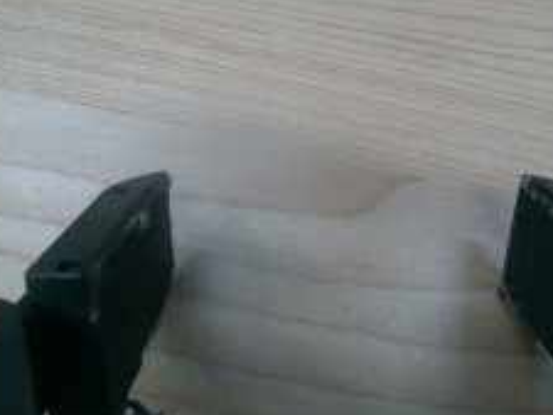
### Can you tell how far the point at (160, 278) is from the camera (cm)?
8.8 centimetres from the camera.

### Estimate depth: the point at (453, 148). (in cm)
I'd say 12.0 centimetres.

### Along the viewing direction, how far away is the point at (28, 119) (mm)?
Around 126 millimetres.

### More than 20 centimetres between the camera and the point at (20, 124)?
No

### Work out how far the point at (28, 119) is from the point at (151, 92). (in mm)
Roughly 29 millimetres.

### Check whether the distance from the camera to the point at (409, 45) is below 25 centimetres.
Yes

